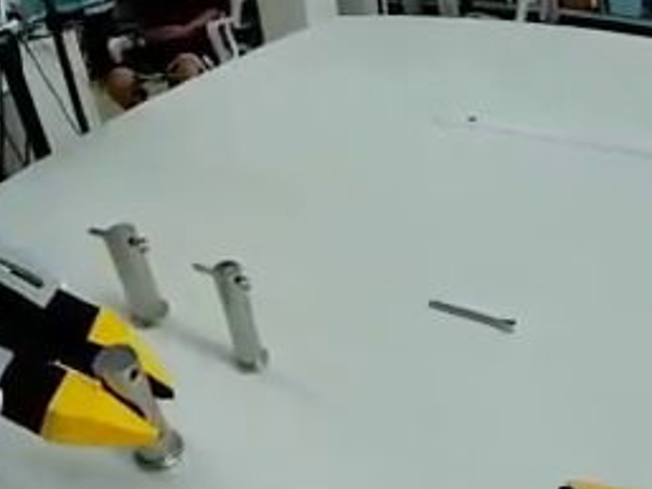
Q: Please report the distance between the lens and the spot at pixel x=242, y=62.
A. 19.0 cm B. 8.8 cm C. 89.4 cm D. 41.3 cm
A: C
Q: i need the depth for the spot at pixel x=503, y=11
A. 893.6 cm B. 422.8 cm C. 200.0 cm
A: B
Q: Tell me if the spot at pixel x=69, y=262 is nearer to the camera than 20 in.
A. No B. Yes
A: B
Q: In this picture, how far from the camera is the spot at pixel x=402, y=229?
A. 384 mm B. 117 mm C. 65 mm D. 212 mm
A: A
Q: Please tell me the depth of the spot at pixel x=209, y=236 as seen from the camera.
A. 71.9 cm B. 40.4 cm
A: B
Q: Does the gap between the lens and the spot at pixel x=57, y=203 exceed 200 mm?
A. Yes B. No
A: A
